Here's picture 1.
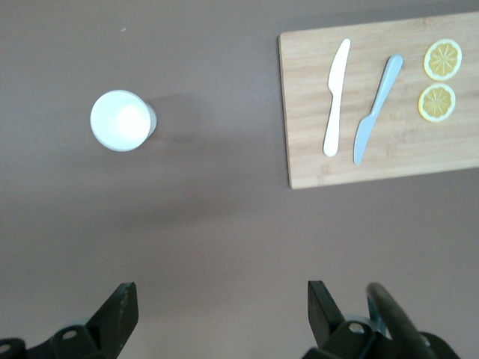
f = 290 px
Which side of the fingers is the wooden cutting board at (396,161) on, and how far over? right: 26.9 cm
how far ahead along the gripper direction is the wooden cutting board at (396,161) 31.6 cm
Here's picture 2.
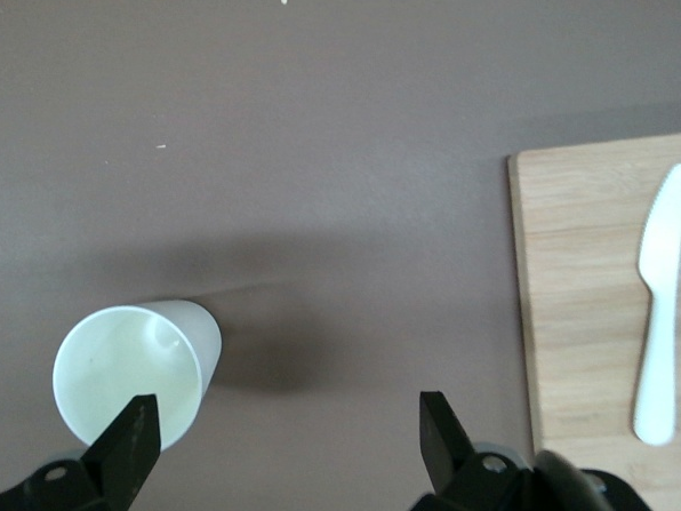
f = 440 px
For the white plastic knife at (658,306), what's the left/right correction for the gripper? right: 22.3 cm
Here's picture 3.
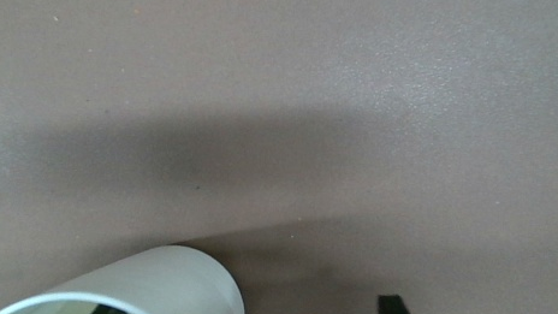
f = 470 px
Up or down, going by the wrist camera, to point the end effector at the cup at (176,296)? up
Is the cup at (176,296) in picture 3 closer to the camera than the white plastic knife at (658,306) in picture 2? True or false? true
